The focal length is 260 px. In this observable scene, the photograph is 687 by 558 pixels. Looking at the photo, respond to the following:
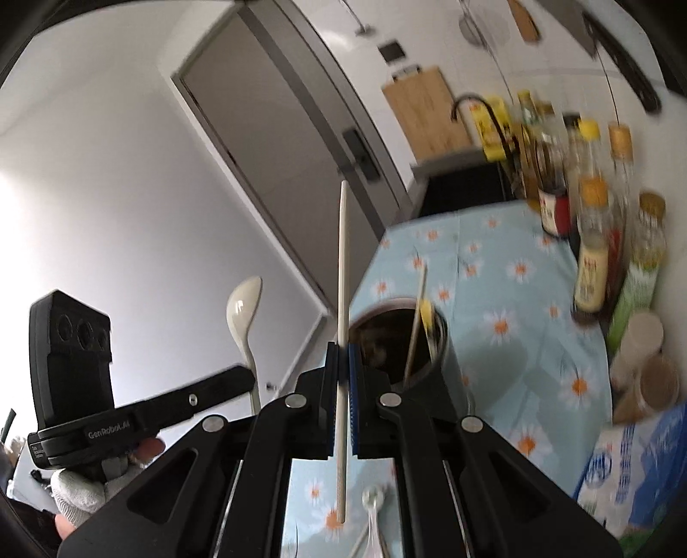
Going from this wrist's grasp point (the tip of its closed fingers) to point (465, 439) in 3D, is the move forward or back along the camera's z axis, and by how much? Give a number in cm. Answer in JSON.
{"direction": "back", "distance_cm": 6.9}

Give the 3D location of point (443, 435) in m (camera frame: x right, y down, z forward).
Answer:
(0.032, 0.047, 0.068)

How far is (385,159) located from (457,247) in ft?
2.433

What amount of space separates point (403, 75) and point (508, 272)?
881 millimetres

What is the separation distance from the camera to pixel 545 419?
0.201 m

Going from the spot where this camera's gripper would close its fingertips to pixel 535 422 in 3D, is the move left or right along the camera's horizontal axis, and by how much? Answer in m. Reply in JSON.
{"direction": "right", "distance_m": 0.221}

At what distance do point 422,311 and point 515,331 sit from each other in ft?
0.671

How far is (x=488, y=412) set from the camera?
255 millimetres

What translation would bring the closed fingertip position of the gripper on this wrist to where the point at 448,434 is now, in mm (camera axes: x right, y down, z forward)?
(33, 10, -61)

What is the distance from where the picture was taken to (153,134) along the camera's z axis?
104.1 cm

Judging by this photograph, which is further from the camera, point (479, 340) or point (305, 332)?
point (305, 332)

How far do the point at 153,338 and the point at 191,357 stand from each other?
233mm

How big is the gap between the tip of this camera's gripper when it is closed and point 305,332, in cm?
182.2

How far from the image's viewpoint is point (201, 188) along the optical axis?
133.0 cm

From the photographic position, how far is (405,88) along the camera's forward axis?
2.608ft

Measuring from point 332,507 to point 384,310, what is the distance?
10.30 inches

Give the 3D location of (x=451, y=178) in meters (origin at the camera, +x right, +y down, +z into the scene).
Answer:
(0.440, -0.421, 0.918)

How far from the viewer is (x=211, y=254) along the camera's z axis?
1371 millimetres

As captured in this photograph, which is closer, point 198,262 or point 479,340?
point 479,340

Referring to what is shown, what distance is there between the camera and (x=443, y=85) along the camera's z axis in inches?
28.75

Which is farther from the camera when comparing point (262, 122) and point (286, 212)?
point (286, 212)

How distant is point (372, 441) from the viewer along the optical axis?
0.216 feet

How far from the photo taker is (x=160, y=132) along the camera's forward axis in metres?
1.076

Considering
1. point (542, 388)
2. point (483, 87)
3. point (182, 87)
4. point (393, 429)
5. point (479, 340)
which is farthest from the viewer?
point (182, 87)

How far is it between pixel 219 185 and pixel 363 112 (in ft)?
3.206

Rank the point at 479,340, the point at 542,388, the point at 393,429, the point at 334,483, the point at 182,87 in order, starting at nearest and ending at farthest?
the point at 393,429, the point at 542,388, the point at 334,483, the point at 479,340, the point at 182,87

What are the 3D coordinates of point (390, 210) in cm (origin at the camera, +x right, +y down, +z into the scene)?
(25.2, -37.7, 127.3)
